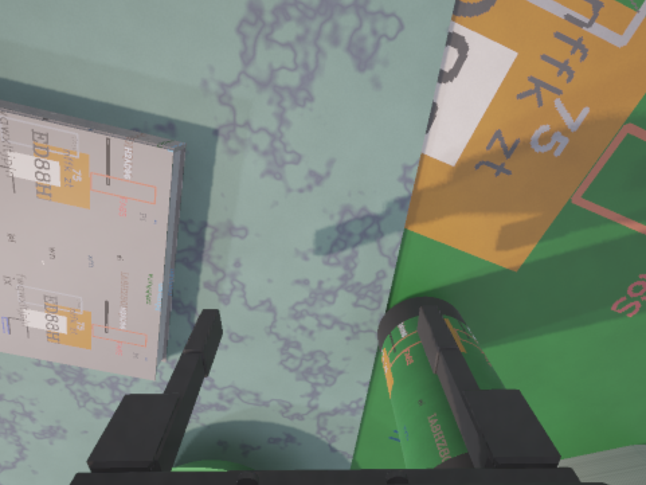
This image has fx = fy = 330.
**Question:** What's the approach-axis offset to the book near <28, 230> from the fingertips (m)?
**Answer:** 0.028 m

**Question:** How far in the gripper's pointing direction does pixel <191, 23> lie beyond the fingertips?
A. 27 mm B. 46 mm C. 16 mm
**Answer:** B

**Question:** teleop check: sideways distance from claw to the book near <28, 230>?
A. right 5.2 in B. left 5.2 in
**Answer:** B

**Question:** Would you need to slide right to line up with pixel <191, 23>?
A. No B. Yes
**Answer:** A

